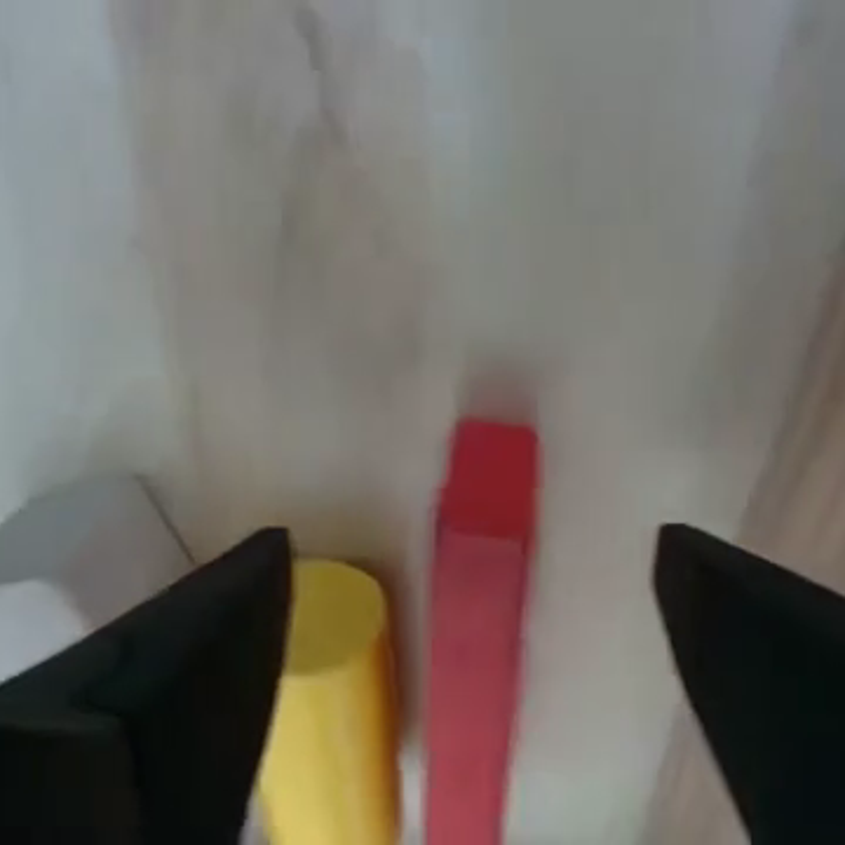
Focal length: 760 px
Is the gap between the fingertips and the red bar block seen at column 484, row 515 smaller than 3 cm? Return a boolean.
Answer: True
